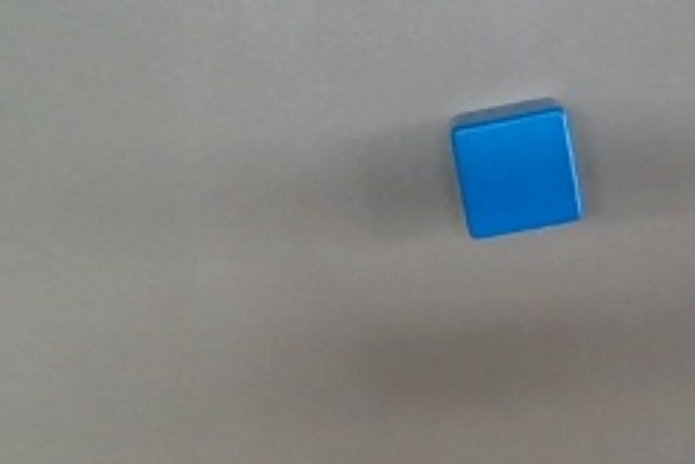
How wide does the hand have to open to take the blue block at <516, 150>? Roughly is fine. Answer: ~50 mm.
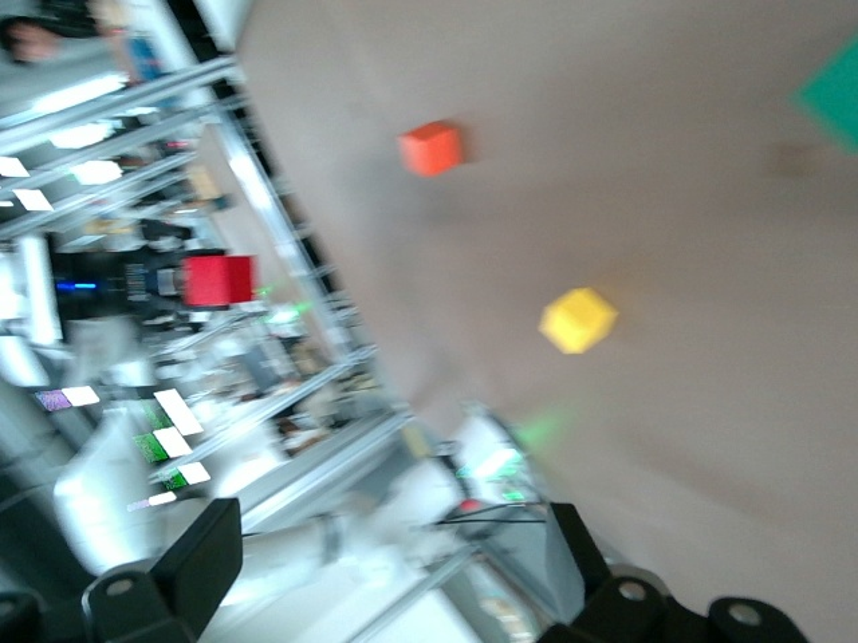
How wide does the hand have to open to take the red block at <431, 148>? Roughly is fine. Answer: ~83 mm.
